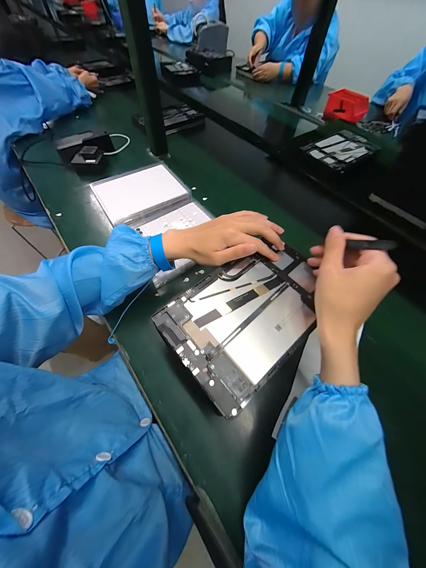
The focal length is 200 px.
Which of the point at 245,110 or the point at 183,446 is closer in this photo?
the point at 183,446

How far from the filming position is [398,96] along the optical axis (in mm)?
786

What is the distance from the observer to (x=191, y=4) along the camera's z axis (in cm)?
140.2

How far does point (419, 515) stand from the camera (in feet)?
1.029

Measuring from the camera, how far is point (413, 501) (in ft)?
1.088

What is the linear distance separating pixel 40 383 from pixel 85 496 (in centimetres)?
14.2

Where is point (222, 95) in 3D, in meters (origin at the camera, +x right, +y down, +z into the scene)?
(0.053, -1.023, 1.074)

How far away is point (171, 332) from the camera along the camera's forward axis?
24.8 centimetres

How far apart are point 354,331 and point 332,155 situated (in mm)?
643

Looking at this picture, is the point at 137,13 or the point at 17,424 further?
the point at 137,13

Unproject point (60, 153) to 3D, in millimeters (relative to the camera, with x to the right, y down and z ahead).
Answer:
(-438, -377, 572)

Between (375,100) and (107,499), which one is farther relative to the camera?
(375,100)

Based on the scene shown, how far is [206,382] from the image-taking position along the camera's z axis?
8.69 inches

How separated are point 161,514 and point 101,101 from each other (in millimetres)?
1286

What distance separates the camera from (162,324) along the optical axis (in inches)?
9.90

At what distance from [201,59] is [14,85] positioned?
3.019 feet

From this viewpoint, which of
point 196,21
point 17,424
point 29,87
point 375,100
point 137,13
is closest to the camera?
point 17,424

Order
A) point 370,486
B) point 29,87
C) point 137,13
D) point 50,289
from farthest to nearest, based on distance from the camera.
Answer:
1. point 29,87
2. point 137,13
3. point 50,289
4. point 370,486

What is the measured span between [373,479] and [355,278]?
185 millimetres

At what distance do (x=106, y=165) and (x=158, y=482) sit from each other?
749 millimetres

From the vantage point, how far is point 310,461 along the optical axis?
0.189 meters

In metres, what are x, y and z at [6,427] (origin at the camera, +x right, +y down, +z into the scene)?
(-0.234, 0.162, 0.225)

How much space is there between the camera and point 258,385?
224 mm
